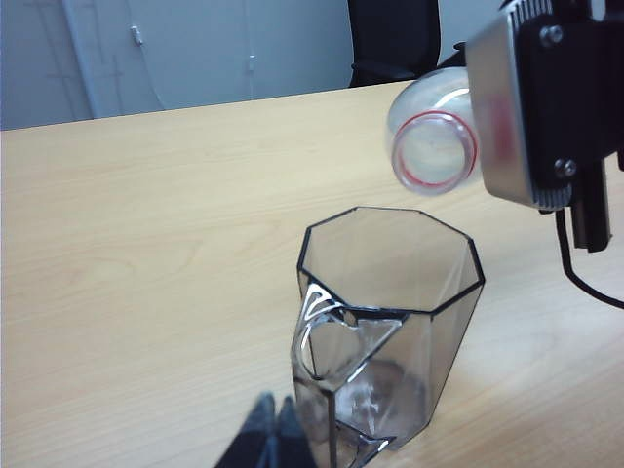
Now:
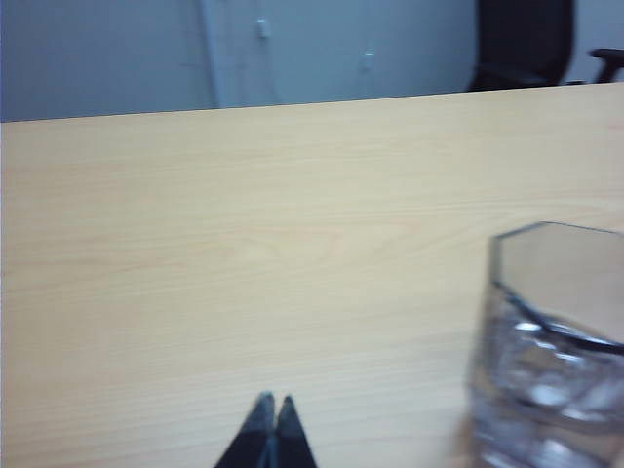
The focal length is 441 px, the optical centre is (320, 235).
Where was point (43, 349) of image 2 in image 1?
out of view
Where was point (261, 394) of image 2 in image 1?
[106, 419]
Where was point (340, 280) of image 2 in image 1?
[200, 287]
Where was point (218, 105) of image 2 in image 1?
[94, 115]
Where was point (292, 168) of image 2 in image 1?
[155, 177]
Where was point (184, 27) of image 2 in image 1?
[46, 36]
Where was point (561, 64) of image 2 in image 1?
[433, 58]
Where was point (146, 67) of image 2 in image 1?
[7, 81]
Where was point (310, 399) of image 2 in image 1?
[160, 414]
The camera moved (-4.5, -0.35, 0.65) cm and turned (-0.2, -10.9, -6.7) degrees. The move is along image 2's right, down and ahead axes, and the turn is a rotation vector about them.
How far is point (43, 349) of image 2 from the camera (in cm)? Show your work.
Match in image 1: out of view, so can't triangulate
Depth ≈ 28.3 cm
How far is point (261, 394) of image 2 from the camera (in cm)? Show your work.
Match in image 1: (106, 419)
Lens distortion: small
Without the rotation = (106, 419) rotated by (0.2, 10.9, 6.7) degrees = (184, 384)
Shift in x = 184 - 261 = -77 px
Pixels from centre = 184 - 320 = -136 px
Depth = (focal length * move right - pixels from centre * move ahead) / shift = (441 * (-4.5) - (-136) * 0.65) / (-77) = (-1984.5 - (-88.4)) / (-77) = -1896.1 / (-77) = 24.6 cm
